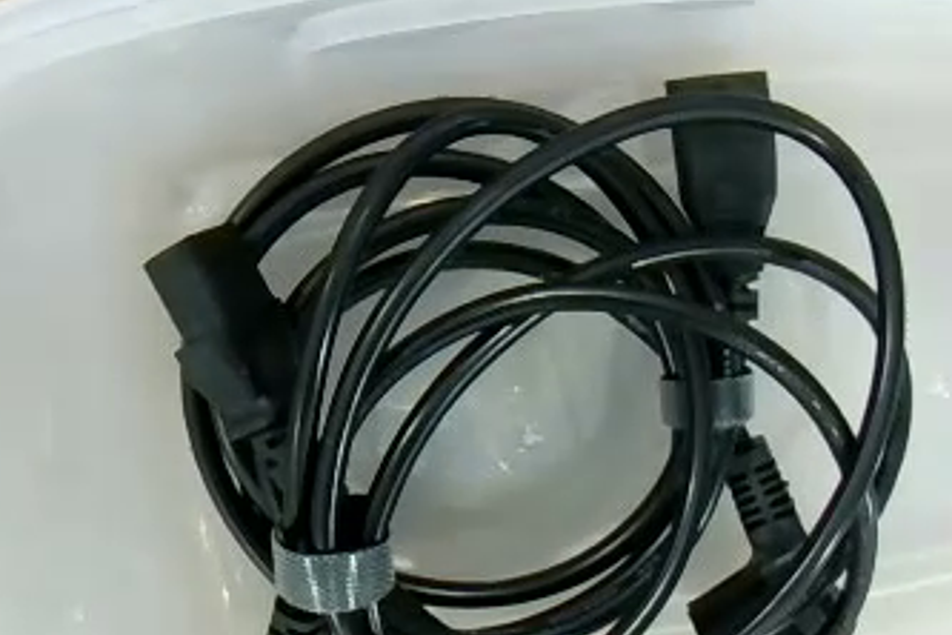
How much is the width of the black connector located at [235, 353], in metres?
Approximately 0.024 meters

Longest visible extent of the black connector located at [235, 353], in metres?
Approximately 0.041 meters

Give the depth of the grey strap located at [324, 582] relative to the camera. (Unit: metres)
Approximately 0.199 meters

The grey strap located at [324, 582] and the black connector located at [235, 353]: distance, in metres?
Approximately 0.048 meters

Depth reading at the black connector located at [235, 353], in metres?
Approximately 0.202 meters

